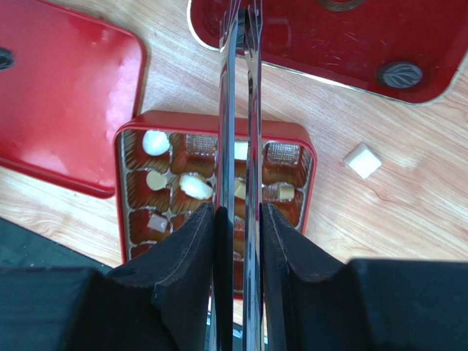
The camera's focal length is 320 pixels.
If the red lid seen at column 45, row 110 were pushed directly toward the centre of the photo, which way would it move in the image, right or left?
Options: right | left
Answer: right
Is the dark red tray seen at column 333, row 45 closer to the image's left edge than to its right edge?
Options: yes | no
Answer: no
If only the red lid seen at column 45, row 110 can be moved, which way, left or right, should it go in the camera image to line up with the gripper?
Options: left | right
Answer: right
